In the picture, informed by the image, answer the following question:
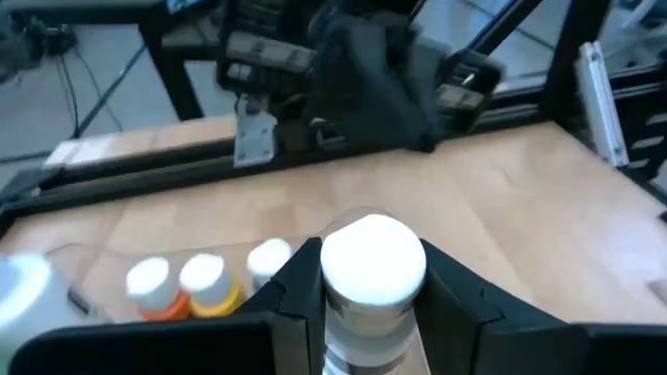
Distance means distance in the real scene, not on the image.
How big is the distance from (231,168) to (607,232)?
0.434m

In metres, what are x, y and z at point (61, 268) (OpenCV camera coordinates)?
(-0.297, 0.089, 0.371)

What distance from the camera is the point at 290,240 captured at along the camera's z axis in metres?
0.370

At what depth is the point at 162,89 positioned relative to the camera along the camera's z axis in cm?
85.5

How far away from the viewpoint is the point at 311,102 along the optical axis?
0.205 m

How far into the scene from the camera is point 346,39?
180 mm

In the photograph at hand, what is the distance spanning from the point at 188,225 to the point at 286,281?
1.204ft

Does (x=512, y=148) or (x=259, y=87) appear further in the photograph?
(x=512, y=148)

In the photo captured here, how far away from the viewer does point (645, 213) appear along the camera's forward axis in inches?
13.58

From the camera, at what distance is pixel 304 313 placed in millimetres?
62

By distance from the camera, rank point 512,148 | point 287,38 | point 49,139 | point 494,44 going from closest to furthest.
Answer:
point 287,38
point 494,44
point 512,148
point 49,139

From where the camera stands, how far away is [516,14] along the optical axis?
38.8 cm

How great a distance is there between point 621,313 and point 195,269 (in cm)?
33.1

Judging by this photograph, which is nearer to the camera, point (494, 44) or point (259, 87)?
point (259, 87)

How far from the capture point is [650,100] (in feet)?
1.604

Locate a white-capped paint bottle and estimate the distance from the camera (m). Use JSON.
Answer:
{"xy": [373, 275], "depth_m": 0.087}

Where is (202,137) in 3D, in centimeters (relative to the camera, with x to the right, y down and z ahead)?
(-21.1, -7.9, 55.2)

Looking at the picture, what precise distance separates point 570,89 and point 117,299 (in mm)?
591
